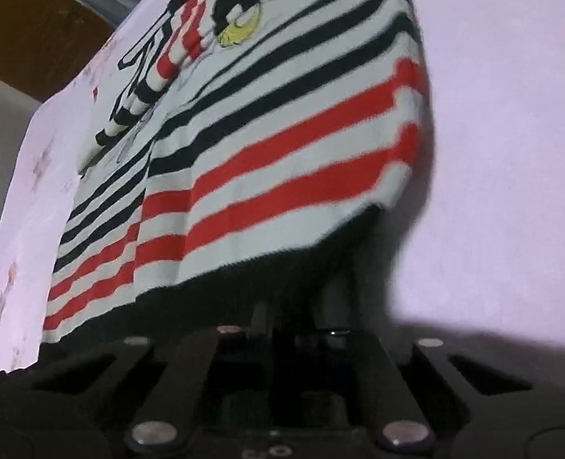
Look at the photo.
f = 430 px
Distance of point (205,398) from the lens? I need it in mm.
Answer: Its depth is about 72 mm.
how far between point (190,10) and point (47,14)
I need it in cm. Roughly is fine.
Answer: Straight line: 223 cm.
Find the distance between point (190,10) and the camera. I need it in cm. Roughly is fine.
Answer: Depth: 43 cm.
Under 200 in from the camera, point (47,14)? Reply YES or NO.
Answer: YES
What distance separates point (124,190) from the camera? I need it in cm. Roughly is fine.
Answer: Depth: 38 cm.
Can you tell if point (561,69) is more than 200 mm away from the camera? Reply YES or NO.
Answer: NO
